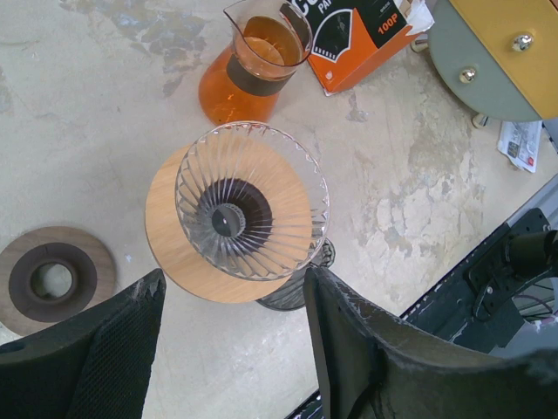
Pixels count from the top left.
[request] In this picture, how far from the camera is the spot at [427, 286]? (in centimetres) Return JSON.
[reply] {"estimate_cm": 49.8}
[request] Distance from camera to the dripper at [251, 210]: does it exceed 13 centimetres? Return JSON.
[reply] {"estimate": true}
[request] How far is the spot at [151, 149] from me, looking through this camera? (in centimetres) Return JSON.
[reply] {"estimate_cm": 39.2}
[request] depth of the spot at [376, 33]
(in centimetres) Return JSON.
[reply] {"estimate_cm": 41.2}
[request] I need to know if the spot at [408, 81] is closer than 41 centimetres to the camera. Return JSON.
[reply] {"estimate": false}
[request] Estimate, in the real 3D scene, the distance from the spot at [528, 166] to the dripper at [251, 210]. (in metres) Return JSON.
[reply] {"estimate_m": 0.562}
